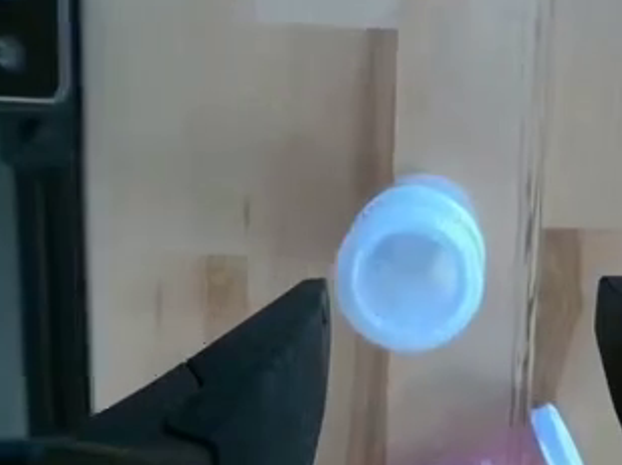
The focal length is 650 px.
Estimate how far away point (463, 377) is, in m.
0.197
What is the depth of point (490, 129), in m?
0.188
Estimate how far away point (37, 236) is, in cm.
19.9
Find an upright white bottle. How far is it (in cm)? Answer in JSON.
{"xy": [409, 264], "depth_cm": 13.1}
